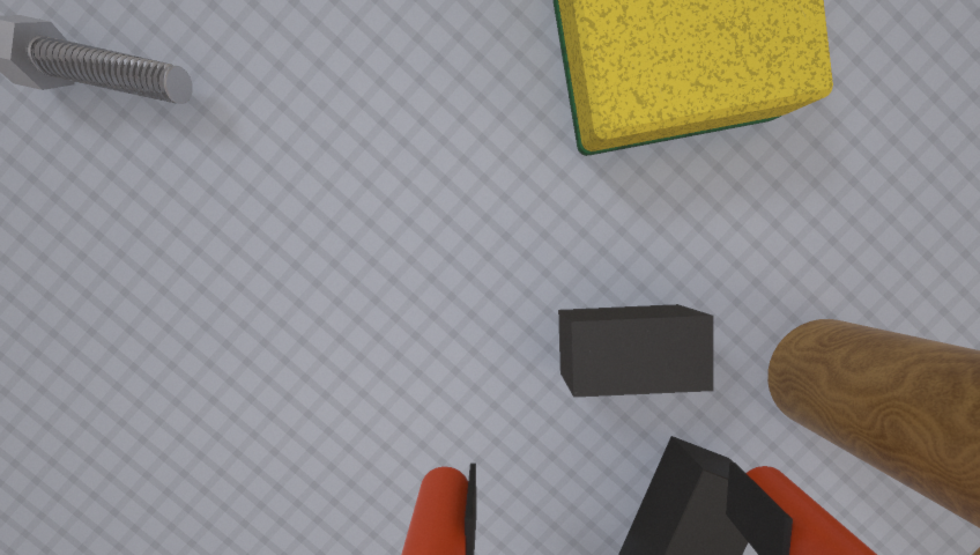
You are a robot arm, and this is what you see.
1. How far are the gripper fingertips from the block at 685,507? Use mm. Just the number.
43
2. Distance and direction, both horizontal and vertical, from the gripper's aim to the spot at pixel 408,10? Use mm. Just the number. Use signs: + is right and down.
-58, -142
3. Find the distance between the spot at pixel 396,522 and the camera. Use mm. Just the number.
153
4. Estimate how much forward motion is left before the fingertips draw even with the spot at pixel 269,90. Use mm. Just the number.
47
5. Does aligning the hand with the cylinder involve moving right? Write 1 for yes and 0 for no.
1
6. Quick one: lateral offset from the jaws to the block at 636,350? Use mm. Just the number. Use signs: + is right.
+15
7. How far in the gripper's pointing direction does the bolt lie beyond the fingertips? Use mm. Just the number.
32
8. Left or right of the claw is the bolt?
left
